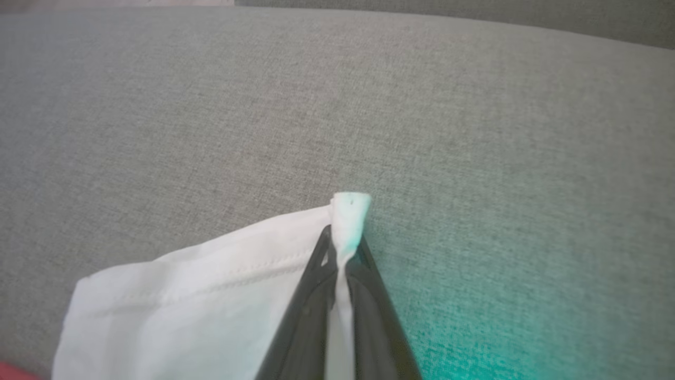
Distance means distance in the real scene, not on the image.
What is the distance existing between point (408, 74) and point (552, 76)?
6.5cm

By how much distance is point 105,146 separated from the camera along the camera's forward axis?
0.436ft

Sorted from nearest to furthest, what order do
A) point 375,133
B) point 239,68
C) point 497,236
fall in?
point 497,236
point 375,133
point 239,68

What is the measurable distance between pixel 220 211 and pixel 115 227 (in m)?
0.05

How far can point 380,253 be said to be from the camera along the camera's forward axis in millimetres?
93

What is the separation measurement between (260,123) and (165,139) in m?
0.05

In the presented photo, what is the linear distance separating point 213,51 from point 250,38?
2.4 centimetres

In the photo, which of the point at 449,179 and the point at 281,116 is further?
the point at 281,116

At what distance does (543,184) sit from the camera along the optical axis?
3.73 inches

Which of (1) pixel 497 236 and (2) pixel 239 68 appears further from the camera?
(2) pixel 239 68

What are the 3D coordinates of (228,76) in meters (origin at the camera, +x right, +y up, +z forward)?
(-0.060, 0.074, 0.141)

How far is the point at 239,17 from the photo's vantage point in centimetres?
17.0

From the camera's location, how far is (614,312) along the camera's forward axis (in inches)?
3.04

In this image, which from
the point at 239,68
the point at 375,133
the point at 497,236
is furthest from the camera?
the point at 239,68

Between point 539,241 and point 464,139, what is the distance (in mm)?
47

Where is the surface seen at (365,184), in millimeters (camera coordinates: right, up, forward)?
(11, 10, 104)

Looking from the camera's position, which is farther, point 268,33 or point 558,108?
point 268,33

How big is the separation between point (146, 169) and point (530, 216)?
0.16m

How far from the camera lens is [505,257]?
0.287ft

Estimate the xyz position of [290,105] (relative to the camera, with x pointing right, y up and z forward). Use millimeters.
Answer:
(-23, 51, 126)

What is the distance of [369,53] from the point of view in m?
0.14

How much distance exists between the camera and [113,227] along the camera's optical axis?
113mm

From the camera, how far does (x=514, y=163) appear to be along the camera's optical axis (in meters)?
0.10
